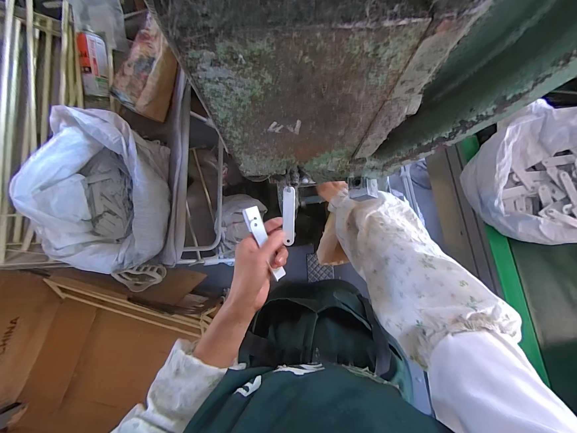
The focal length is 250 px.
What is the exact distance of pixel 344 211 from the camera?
412 millimetres

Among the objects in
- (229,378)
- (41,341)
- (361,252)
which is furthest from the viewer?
(41,341)

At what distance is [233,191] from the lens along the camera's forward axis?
1.408m

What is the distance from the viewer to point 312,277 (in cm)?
125.9

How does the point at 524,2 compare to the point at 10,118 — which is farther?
the point at 10,118

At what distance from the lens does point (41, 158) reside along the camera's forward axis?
527mm

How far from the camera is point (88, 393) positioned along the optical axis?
119.6cm

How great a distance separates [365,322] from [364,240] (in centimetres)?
16.5

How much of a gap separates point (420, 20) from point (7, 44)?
1.075m

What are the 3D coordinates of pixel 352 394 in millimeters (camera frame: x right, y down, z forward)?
(53, 149, 206)

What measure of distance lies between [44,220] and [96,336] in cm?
98.4

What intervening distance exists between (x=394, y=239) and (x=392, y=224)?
0.027 meters

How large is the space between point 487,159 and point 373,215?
1.125 ft

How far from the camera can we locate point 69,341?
1.193 meters

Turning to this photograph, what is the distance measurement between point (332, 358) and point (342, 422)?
0.727 ft

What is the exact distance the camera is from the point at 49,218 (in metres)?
0.506

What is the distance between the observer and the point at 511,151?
516 millimetres

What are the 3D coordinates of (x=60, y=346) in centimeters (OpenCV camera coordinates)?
(-109.5, 62.6, 118.0)

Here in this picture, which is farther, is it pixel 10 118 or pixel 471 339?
pixel 10 118

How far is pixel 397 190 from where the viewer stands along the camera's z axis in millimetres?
1398

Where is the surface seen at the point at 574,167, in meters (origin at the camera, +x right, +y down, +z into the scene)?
(0.601, -0.103, 0.515)

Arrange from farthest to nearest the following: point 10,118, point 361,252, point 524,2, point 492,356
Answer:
point 10,118, point 361,252, point 492,356, point 524,2

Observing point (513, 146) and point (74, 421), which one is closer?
point (513, 146)
